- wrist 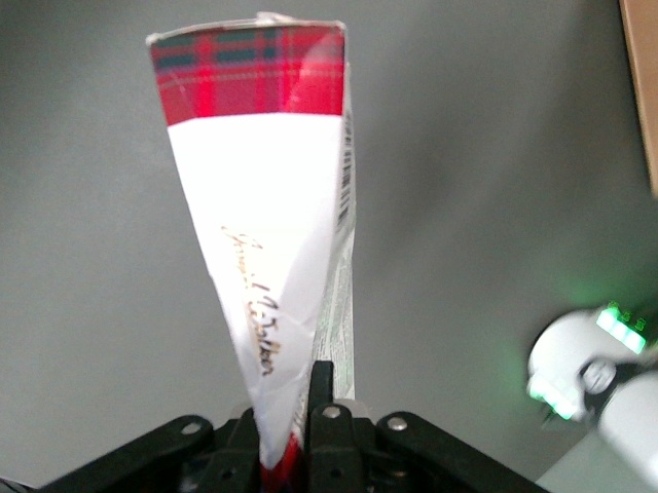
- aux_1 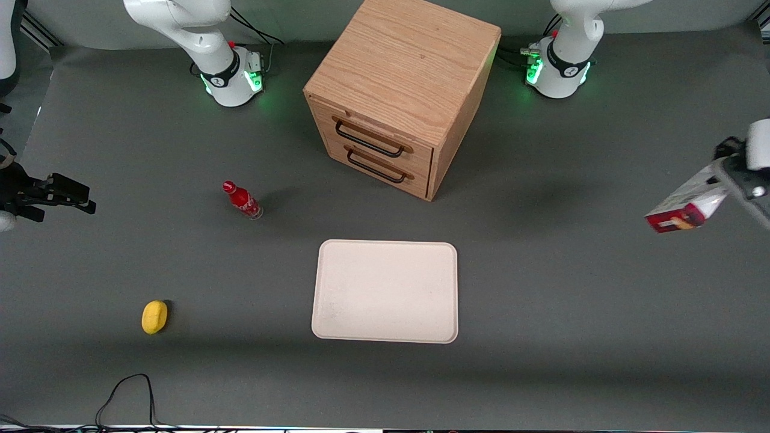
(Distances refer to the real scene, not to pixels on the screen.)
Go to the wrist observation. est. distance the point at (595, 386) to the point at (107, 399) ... 705 millimeters
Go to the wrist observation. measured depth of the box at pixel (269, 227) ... 86 millimeters
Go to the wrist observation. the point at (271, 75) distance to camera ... 80 millimeters
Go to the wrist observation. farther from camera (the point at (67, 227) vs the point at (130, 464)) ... the point at (67, 227)
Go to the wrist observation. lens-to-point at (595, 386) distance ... 548 millimeters
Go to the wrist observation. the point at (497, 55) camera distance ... 497 millimeters
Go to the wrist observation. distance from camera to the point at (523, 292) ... 627 millimeters
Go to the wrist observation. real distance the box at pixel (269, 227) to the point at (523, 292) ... 631 millimeters
